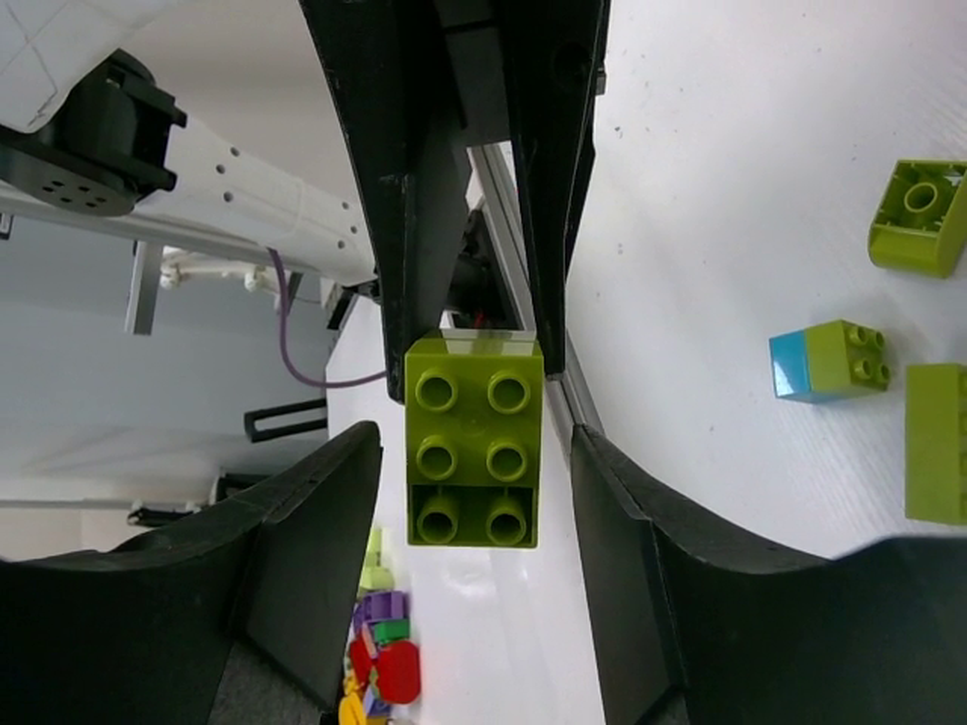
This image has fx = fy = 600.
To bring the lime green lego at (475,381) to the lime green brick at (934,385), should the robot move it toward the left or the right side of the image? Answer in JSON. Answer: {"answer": "right"}
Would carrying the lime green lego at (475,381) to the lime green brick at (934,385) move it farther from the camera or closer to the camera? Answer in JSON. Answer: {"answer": "farther"}
